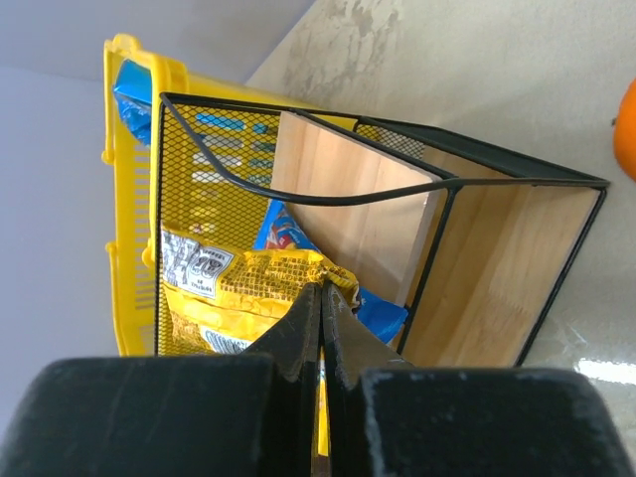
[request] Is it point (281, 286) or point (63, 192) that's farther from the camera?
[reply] point (63, 192)
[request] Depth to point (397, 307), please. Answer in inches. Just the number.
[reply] 7.3
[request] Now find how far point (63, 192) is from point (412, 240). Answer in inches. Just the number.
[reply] 25.7
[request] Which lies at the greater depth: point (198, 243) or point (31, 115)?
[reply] point (31, 115)
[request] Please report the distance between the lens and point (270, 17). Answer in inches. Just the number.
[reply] 21.9
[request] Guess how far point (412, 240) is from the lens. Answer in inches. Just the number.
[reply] 7.1
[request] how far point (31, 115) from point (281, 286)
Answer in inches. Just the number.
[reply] 26.9
